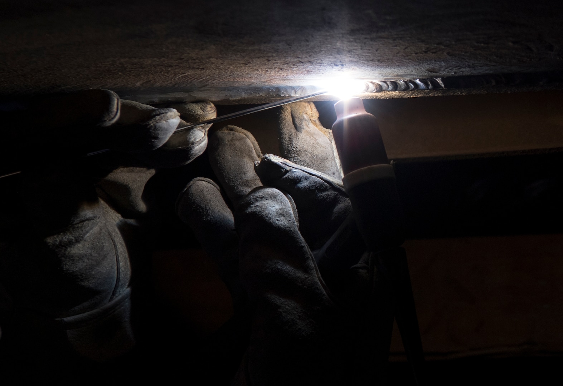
Set the gripper width for the glove finger seen at [213, 228]: how wide is it?
A) 26 mm
B) 50 mm
A
Say which is more distant from the camera: the glove finger seen at [213, 228] or the metal rod seen at [254, 110].
A) the glove finger
B) the metal rod
A
